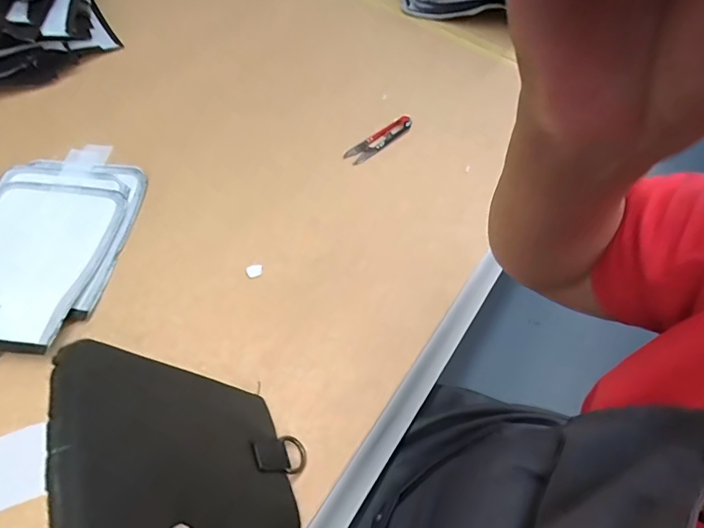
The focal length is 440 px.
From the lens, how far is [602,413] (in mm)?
243

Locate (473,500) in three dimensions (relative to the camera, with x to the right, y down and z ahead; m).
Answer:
(0.085, 0.166, 0.310)

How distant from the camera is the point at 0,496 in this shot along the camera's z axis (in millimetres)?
179

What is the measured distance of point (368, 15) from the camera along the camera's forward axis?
699 millimetres

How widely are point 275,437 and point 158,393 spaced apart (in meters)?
0.11

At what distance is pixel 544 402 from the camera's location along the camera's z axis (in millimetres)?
635

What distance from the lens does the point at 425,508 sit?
341 millimetres

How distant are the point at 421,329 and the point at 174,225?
275mm

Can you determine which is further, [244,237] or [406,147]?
[406,147]

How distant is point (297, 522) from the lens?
32.1 centimetres

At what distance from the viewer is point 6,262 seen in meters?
0.40

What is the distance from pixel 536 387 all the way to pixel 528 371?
0.03m

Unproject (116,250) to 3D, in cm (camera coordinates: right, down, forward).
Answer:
(-23.4, -1.3, 44.0)

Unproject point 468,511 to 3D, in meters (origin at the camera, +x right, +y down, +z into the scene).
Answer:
(0.080, 0.171, 0.306)

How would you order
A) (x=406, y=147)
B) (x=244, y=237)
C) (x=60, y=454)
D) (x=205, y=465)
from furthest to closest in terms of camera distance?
1. (x=406, y=147)
2. (x=244, y=237)
3. (x=205, y=465)
4. (x=60, y=454)

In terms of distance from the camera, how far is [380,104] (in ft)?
1.98

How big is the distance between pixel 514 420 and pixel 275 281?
10.87 inches

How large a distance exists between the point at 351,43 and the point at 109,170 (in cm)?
43.4

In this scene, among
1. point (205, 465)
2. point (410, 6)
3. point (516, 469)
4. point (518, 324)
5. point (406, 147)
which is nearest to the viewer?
point (205, 465)

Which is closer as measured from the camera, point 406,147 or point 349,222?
point 349,222

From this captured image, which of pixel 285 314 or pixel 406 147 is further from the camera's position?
pixel 406 147

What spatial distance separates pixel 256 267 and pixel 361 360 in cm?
13.9

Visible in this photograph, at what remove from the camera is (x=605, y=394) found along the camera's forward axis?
26.6 cm
